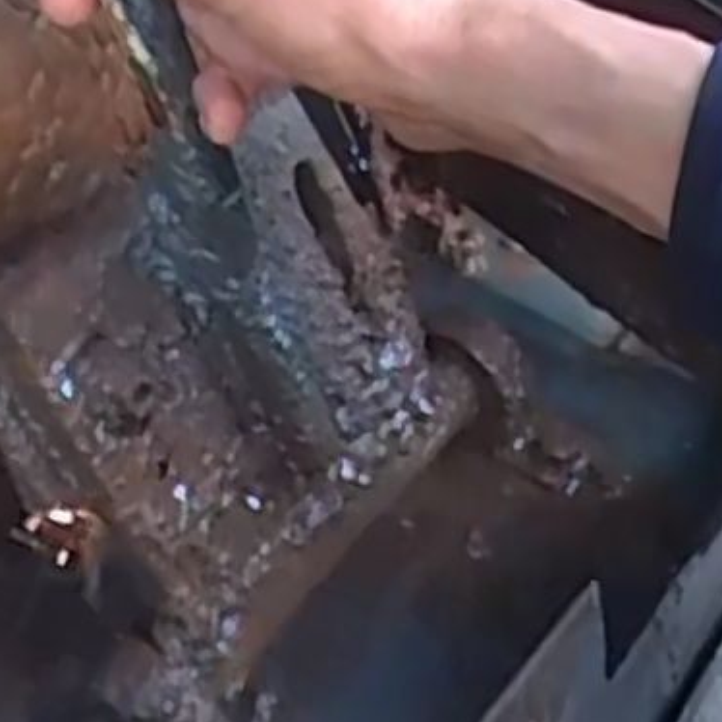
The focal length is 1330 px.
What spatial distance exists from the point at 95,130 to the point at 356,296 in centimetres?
12.3

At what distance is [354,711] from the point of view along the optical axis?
1.797ft

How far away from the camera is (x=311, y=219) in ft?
1.694

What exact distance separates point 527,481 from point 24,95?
0.284 metres

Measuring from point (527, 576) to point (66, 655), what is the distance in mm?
198

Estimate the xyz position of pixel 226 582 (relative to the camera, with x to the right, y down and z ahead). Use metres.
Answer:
(-0.050, 0.083, 0.517)

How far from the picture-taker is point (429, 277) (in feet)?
2.379

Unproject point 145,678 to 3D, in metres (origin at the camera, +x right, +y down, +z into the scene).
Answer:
(-0.076, 0.112, 0.496)

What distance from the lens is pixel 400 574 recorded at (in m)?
0.568

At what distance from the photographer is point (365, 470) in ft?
1.840

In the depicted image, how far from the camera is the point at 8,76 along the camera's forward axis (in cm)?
44.3

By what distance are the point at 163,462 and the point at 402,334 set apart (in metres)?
0.123

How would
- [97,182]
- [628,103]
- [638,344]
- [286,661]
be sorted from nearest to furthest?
[628,103], [97,182], [286,661], [638,344]

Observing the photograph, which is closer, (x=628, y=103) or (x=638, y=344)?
(x=628, y=103)

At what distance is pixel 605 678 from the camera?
40.3cm

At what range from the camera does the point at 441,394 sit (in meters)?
0.586

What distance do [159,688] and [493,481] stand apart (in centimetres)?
18.8

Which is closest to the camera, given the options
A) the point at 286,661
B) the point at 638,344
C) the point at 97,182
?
the point at 97,182

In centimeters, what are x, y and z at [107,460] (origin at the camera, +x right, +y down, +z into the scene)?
(-8.5, 3.3, 46.4)

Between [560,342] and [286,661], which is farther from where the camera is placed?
[560,342]

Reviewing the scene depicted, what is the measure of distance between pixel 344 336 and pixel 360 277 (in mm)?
25

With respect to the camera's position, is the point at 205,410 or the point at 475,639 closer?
the point at 205,410

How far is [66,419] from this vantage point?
1.481 ft
